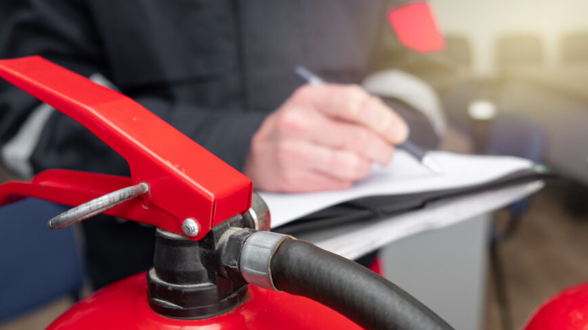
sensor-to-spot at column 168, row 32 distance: 68.6 cm
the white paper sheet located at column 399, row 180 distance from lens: 54.2 cm
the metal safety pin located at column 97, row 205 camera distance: 34.0 cm
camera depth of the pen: 54.6 cm
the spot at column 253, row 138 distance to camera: 55.5 cm
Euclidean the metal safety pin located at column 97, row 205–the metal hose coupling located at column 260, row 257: 8.0 cm
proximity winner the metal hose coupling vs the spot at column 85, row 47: the metal hose coupling
